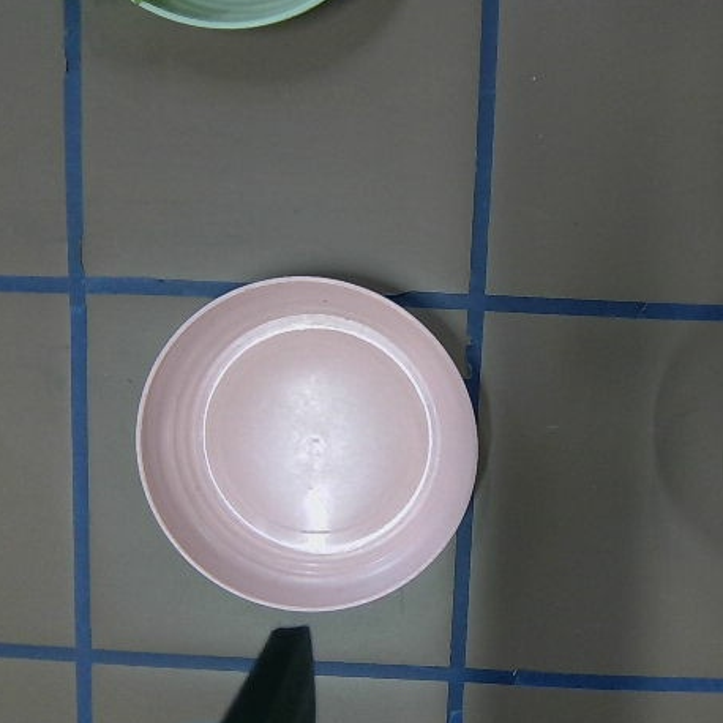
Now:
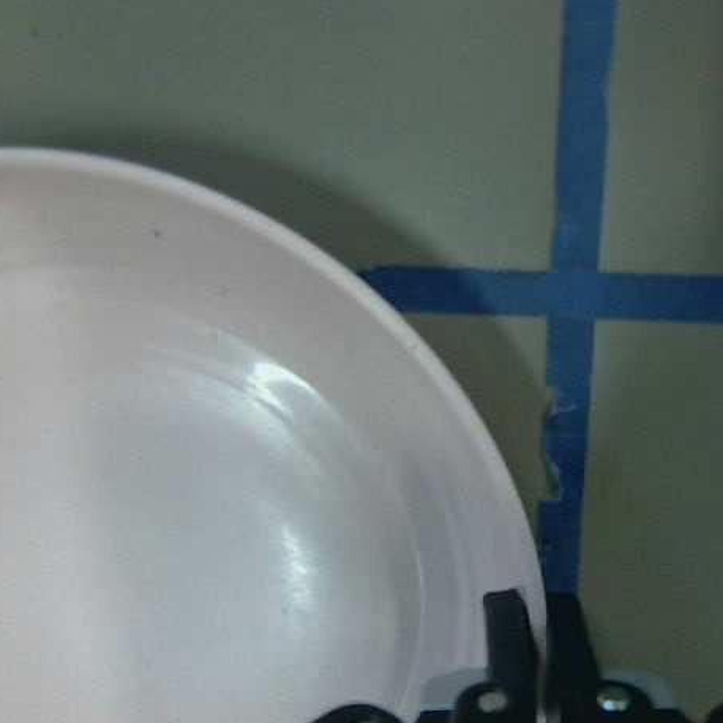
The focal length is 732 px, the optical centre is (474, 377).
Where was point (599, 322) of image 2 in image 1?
[485, 312]
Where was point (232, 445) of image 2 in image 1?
[351, 356]
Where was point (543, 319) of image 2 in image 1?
[466, 310]
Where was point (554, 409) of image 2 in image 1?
[469, 343]
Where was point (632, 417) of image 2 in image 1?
[497, 346]
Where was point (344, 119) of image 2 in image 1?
[400, 241]
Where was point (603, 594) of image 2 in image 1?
[488, 416]
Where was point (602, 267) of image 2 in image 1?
[486, 292]
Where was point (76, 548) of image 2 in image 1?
[285, 397]
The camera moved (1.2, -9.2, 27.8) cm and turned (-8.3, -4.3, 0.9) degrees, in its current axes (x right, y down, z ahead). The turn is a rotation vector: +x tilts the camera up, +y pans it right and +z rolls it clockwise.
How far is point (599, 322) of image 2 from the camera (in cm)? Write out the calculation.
Same point in image 1: (485, 312)
Lens distortion: small
Without the rotation = (485, 312) rotated by (8.3, 4.3, -0.9) degrees = (539, 202)
Parallax in y = 202 - 322 = -120 px
Pixels from centre = 202 - 377 = -175 px
Depth = (focal length * move down - pixels from centre * move ahead) / parallax = (732 * (-9.2) - (-175) * 27.8) / (-120) = (-6734.4 - (-4865)) / (-120) = -1869.4 / (-120) = 15.6 cm
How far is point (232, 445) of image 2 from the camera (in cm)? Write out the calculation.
Same point in image 1: (351, 356)
Lens distortion: small
Without the rotation = (351, 356) rotated by (8.3, 4.3, -0.9) degrees = (404, 251)
Parallax in y = 251 - 445 = -194 px
Pixels from centre = 251 - 377 = -126 px
Depth = (focal length * move down - pixels from centre * move ahead) / parallax = (732 * (-9.2) - (-126) * 27.8) / (-194) = (-6734.4 - (-3502.8)) / (-194) = -3231.6 / (-194) = 16.7 cm
